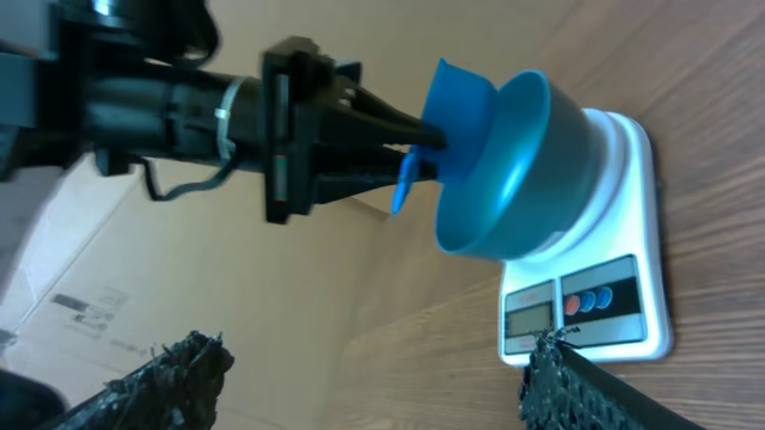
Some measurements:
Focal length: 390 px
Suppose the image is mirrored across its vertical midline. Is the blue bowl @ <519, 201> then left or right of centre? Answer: left
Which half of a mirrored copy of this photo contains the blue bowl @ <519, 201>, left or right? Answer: left
